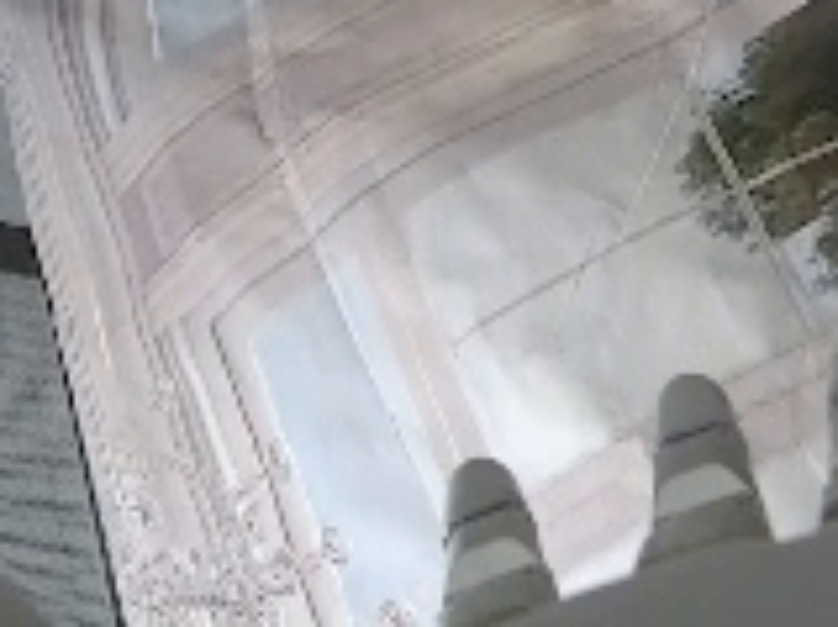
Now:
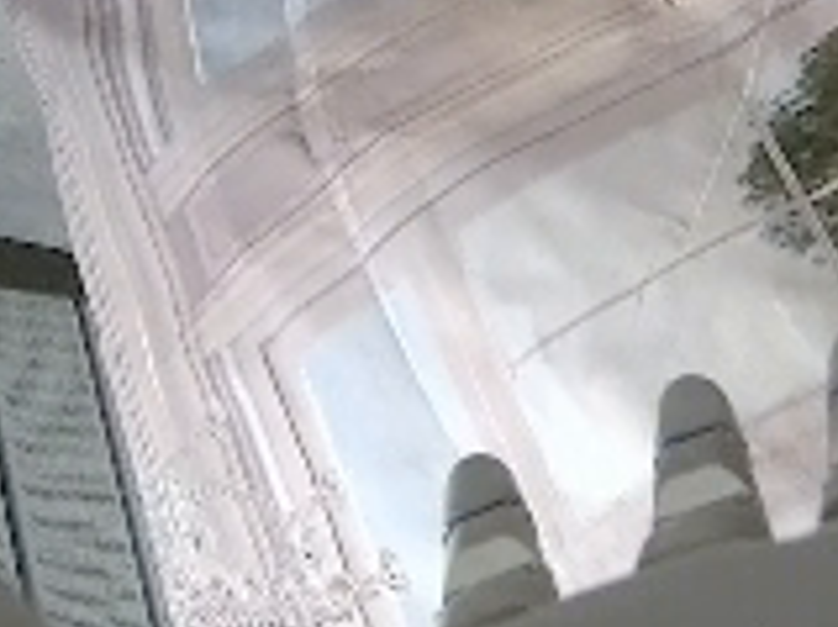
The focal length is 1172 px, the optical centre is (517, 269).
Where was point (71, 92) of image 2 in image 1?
[28, 66]
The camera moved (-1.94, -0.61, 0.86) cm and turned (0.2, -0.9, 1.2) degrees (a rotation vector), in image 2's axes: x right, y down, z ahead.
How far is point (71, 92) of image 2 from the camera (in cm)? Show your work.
In image 1: (28, 66)
Lens distortion: small, but non-square pixels can throw off triangulation
Depth ~ 80.4 cm
